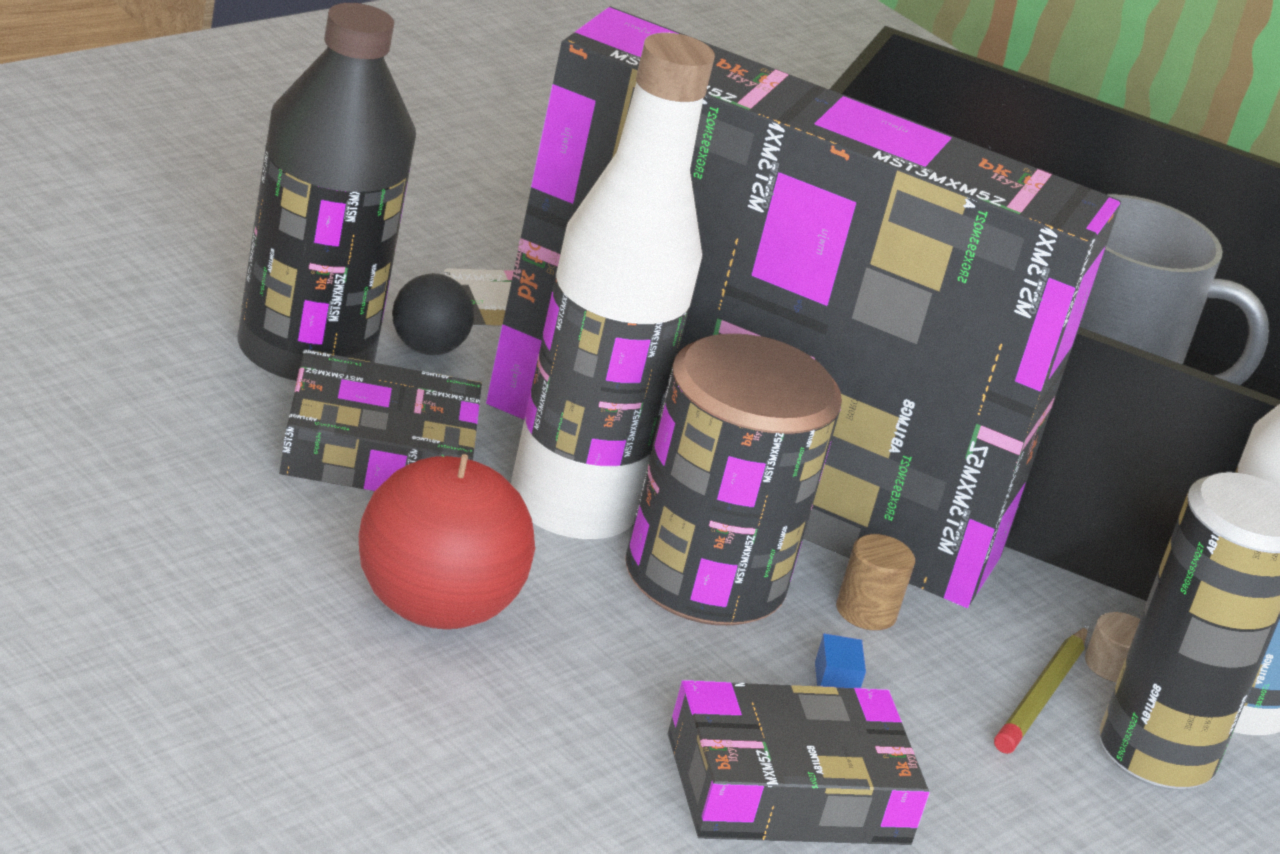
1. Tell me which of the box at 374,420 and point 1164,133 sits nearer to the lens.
the box at 374,420
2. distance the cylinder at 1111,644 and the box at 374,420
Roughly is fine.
approx. 1 foot
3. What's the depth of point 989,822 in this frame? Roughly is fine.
approx. 4 feet
